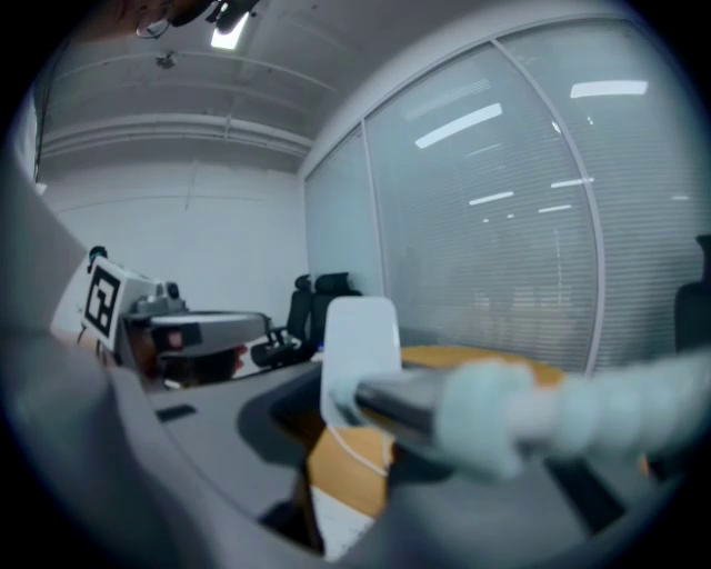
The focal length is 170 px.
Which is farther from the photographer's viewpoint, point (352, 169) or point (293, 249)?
point (293, 249)

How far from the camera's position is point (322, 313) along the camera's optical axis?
1332mm

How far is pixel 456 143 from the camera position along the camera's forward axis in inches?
23.89

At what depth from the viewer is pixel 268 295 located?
175.9 centimetres

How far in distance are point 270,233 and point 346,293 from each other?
1247mm

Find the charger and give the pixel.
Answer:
(358, 335)

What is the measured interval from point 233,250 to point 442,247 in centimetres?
192.5

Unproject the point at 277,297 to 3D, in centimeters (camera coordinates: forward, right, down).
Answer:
(181.8, -95.7, 19.6)

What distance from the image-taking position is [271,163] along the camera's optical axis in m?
1.751

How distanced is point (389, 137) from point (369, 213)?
0.536 m

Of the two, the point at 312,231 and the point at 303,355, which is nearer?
the point at 303,355

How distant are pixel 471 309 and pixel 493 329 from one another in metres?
0.133

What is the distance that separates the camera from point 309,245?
1823 mm

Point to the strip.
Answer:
(334, 523)

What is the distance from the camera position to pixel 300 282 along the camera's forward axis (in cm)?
175.5

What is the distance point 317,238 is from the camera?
1667 millimetres

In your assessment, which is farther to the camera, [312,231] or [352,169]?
[312,231]

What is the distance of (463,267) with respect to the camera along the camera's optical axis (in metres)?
0.686

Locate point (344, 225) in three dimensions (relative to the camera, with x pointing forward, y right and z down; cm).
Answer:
(131.2, -12.0, -44.8)
